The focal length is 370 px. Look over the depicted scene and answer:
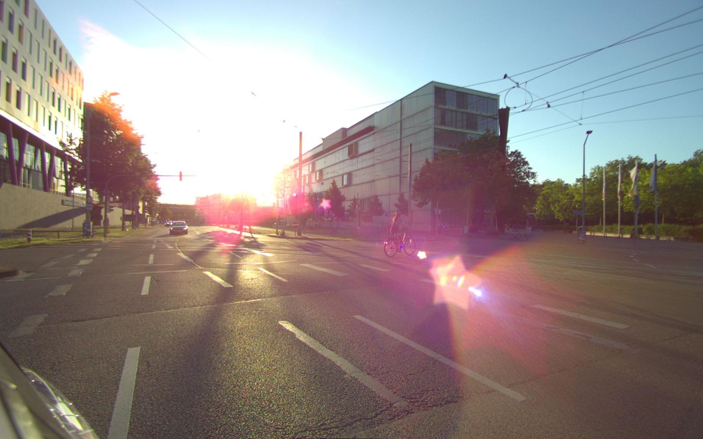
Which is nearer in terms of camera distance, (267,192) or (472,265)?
(472,265)

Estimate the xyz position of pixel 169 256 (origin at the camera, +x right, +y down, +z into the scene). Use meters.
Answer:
(-7.08, 1.49, 14.68)

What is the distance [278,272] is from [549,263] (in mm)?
9132

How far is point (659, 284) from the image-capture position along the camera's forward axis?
26.8 feet

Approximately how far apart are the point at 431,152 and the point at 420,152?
10.2 feet

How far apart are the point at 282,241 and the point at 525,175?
46.4 meters

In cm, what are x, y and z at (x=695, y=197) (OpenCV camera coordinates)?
(5026, -287, 5252)

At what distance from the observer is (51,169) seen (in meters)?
53.8

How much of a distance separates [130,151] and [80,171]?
442cm

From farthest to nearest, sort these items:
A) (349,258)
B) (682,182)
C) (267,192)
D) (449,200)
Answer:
(682,182), (449,200), (267,192), (349,258)

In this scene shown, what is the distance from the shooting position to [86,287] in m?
8.04

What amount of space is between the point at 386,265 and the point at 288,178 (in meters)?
22.7

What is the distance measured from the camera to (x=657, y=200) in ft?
176

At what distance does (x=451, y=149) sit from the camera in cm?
6643

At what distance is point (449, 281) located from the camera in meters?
8.63

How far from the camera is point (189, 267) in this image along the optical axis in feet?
37.5

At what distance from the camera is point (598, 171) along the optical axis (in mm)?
70575

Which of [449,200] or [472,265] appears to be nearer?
[472,265]

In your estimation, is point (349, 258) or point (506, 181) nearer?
point (349, 258)

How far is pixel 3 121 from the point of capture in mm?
39942

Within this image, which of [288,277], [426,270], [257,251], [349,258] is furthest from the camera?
[257,251]

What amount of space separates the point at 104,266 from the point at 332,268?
7279 mm

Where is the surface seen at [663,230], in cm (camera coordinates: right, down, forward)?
(3860, 141, 4443)
